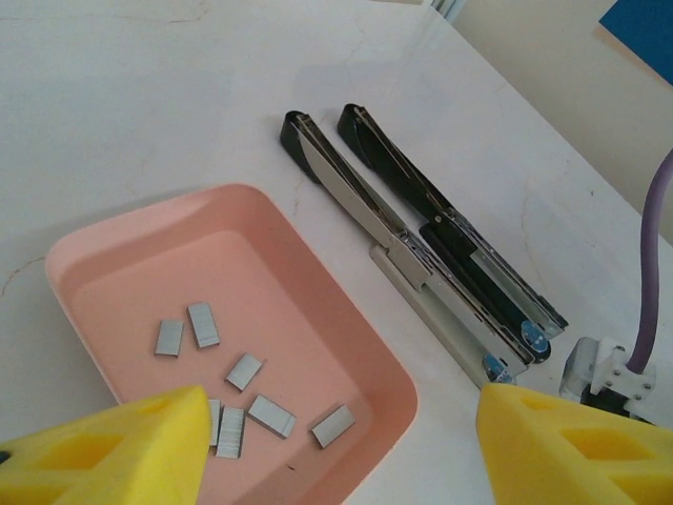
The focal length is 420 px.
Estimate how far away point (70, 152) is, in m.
0.28
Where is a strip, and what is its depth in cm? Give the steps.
Pixel: (271, 416)
Endpoints: (252, 404), (291, 429)
Span in pixels = √((291 − 252)² + (429 − 404)²) = 46 px
Physical span ≈ 2.6 cm
Depth = focal length × physical span ÷ span in pixels = 420 × 2.6 ÷ 46 = 23.7 cm
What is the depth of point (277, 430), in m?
0.23
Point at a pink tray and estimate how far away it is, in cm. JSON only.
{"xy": [218, 246], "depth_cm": 28.1}
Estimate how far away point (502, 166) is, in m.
0.51
